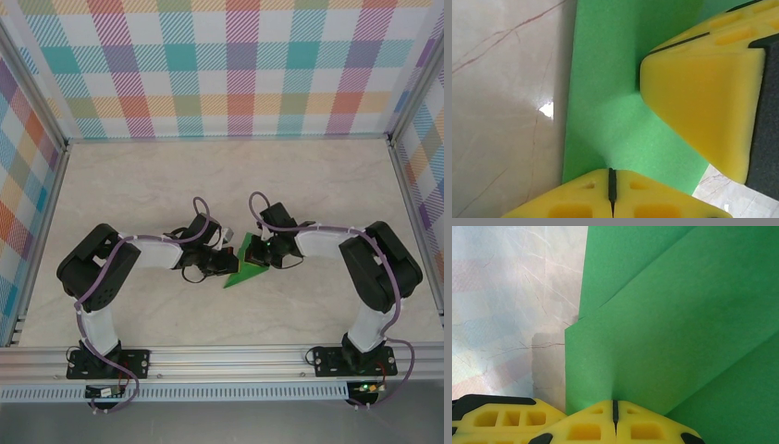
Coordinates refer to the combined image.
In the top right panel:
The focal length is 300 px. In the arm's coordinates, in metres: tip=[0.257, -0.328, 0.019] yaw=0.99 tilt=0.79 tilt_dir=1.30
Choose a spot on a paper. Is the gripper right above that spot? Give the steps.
Paper: pixel (637, 7)
Where the gripper would land: (607, 183)
Gap right in the picture ≈ 0.011 m
Gap up in the picture ≈ 0.055 m
Picture right, in the arm's axes = (cos(yaw), sin(yaw)) = (cos(0.99), sin(0.99)) = (0.549, 0.836)
Picture up, in the arm's axes = (-sin(yaw), cos(yaw)) = (-0.836, 0.549)
Move = gap right × picture right + gap up × picture up = 0.011 × (0.549, 0.836) + 0.055 × (-0.836, 0.549) = (-0.040, 0.039) m
Goal = tip + move = (0.257, -0.328) + (-0.040, 0.039) = (0.217, -0.289) m
Distance to move = √((-0.040)² + 0.039²) = 0.056 m
Lined up (within 0.02 m)? 0.056 ≥ 0.02, so no
